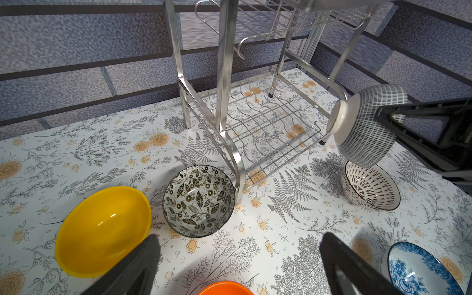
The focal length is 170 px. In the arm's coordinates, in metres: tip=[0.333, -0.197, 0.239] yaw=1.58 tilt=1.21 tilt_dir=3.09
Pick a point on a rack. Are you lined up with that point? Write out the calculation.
Rack: at (225, 76)
Going straight down, the gripper lands at: (219, 282)
Offset right in the picture ≈ -0.016 m (measured parallel to the ground, though from here the point appears right of the landing spot)
Offset up in the picture ≈ 0.155 m
Picture right, in the arm's axes = (cos(yaw), sin(yaw)) = (cos(1.58), sin(1.58)) = (-0.009, 1.000)
Picture up, in the arm's axes = (-sin(yaw), cos(yaw)) = (-1.000, -0.009)
Move = offset right × picture right + offset up × picture up = -0.016 × (-0.009, 1.000) + 0.155 × (-1.000, -0.009) = (-0.155, -0.017) m
New position = tip + move = (0.333, -0.197) + (-0.155, -0.017) = (0.178, -0.214) m
Length of the move = √((-0.155)² + (-0.017)²) = 0.156 m
Lined up (within 0.02 m)? 0.156 ≥ 0.02, so no
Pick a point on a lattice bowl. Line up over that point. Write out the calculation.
Lattice bowl: at (362, 132)
Going straight down, the gripper lands at: (219, 282)
Offset right in the picture ≈ 0.155 m
Offset up in the picture ≈ 0.121 m
Picture right, in the arm's axes = (cos(yaw), sin(yaw)) = (cos(1.58), sin(1.58)) = (-0.009, 1.000)
Picture up, in the arm's axes = (-sin(yaw), cos(yaw)) = (-1.000, -0.009)
Move = offset right × picture right + offset up × picture up = 0.155 × (-0.009, 1.000) + 0.121 × (-1.000, -0.009) = (-0.122, 0.154) m
New position = tip + move = (0.333, -0.197) + (-0.122, 0.154) = (0.211, -0.043) m
Length of the move = √((-0.122)² + 0.154²) = 0.196 m
Lined up before moving (within 0.02 m)? 0.196 ≥ 0.02, so no
